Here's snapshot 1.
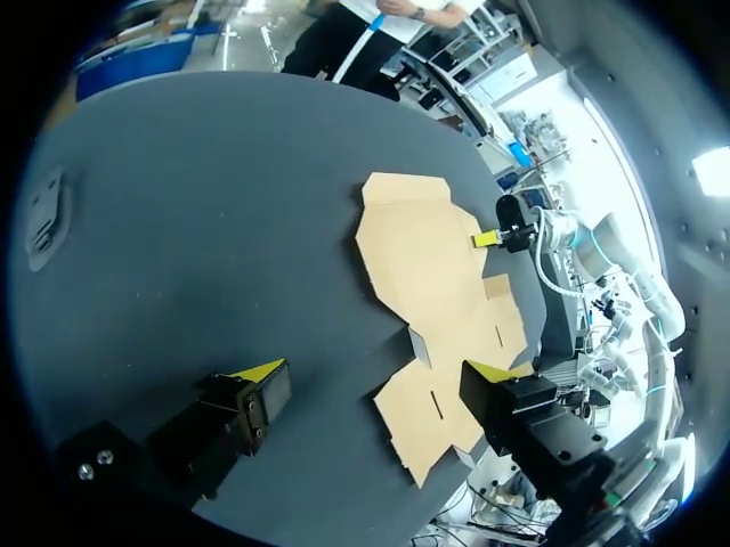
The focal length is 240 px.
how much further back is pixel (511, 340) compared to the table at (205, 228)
About 25.5 cm
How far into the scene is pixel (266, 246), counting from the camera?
About 19.3 cm
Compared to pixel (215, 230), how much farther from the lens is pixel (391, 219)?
About 13.1 cm
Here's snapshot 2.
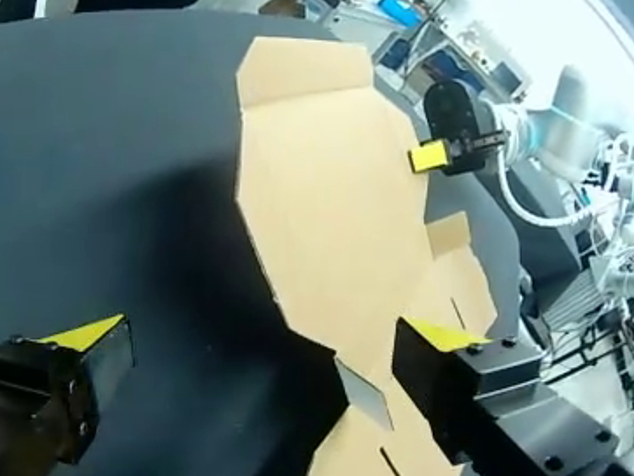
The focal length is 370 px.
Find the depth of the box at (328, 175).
About 25.1 cm
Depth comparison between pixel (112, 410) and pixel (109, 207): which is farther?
Pixel (109, 207)
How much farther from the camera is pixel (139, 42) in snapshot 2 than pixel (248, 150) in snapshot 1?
14.6 cm
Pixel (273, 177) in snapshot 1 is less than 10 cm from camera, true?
No
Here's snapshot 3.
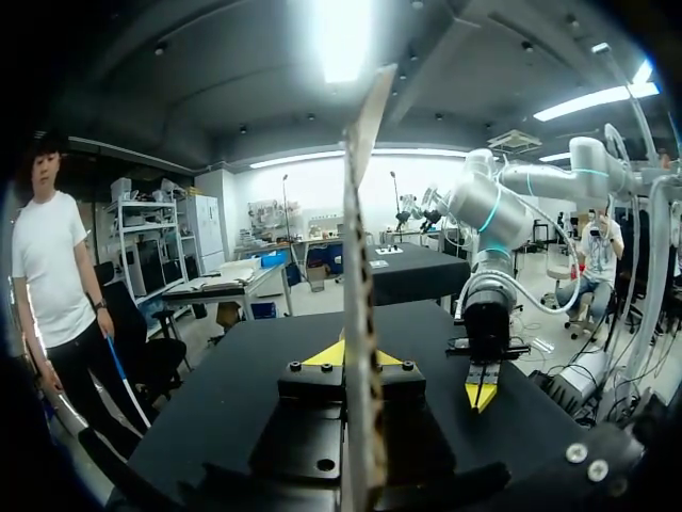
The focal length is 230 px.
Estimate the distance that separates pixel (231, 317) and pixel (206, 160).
About 351.3 cm
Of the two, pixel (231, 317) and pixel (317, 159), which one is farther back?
Pixel (317, 159)
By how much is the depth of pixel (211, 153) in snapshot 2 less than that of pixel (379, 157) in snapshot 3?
420.3 cm
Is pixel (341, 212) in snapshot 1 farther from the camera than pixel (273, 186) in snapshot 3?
No
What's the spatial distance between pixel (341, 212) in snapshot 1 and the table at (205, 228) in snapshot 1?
About 14.4 cm
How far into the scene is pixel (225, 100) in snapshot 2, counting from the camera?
About 37.8 cm
